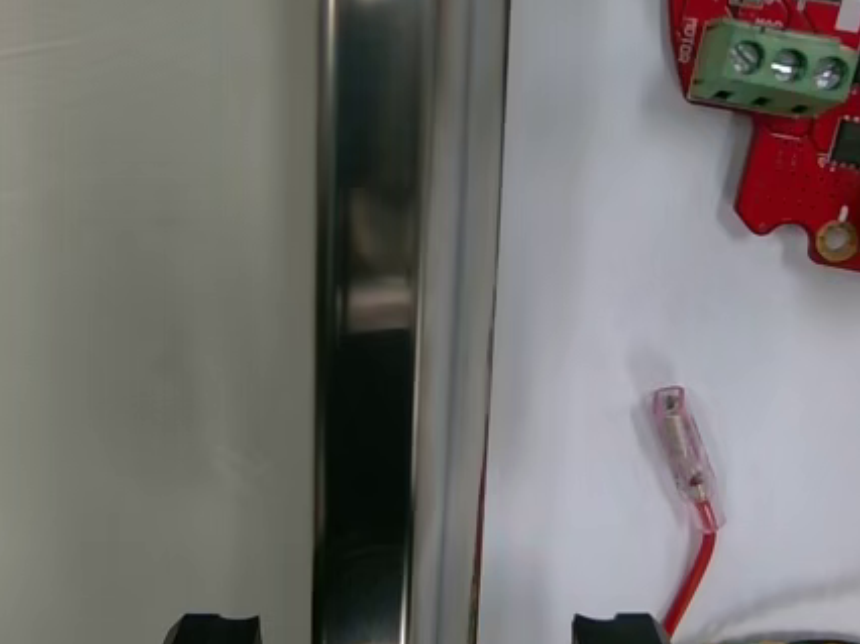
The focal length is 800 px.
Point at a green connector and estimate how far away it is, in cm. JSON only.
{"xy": [729, 61], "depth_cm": 10.1}
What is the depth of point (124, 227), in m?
0.111
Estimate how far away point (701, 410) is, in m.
0.121
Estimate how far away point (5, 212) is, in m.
0.110
